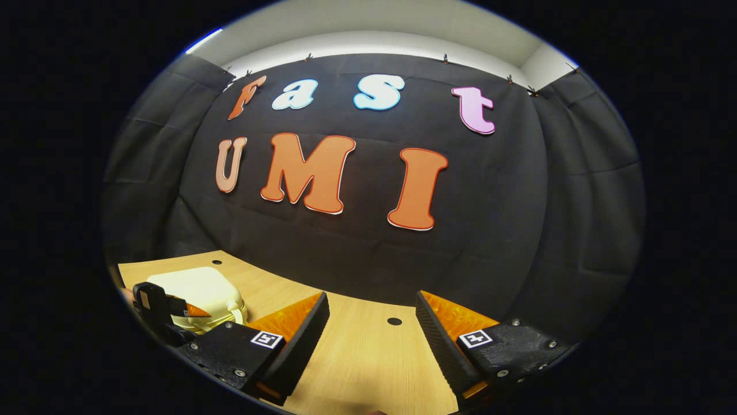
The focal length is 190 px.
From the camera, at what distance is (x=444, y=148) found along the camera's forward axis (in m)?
0.55

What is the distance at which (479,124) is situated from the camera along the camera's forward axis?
0.52m

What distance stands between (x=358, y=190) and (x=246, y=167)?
0.55 m

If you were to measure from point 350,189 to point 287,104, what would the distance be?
22.74 inches

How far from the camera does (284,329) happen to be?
3.13 inches

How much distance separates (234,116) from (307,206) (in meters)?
0.83

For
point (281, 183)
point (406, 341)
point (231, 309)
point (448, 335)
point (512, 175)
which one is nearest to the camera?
point (448, 335)

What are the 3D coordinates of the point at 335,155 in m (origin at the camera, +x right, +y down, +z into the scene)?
(-0.121, -0.227, 0.607)

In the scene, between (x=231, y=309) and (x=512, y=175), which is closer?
(x=231, y=309)

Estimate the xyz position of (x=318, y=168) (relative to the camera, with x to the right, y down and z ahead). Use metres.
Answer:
(-0.185, -0.180, 0.619)

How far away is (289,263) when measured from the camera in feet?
2.28

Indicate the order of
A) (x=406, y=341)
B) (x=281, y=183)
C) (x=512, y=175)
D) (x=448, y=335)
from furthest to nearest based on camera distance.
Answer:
(x=281, y=183), (x=512, y=175), (x=406, y=341), (x=448, y=335)

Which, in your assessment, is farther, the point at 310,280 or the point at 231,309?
the point at 310,280

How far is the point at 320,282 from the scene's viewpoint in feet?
2.23

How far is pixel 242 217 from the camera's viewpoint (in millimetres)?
709

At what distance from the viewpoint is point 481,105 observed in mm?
518

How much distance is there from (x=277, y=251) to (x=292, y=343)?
730 millimetres

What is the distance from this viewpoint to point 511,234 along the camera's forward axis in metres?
0.52

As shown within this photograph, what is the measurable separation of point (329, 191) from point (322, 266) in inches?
12.79

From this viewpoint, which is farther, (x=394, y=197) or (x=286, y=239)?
(x=286, y=239)

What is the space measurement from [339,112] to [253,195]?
53.1 centimetres

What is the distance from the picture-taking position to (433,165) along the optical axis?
0.56 meters

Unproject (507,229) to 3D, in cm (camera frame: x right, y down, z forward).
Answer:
(49.4, 6.8, 52.7)
